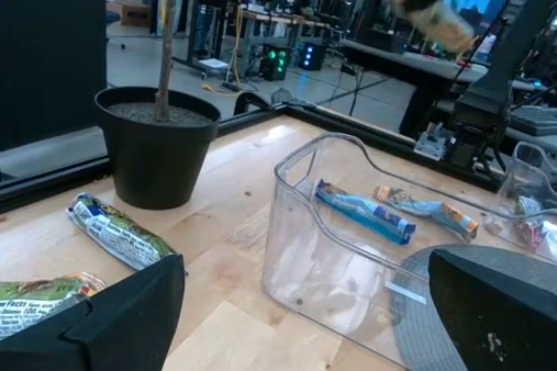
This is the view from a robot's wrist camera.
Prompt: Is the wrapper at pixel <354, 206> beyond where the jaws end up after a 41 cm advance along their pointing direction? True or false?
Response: false

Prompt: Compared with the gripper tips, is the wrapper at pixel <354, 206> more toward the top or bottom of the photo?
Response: top

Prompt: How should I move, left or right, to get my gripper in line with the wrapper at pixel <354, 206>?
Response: right

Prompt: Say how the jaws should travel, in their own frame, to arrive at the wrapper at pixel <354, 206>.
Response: right 9.1 cm; down 10.1 cm; forward 31.6 cm

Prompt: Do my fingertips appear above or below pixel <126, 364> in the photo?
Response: above

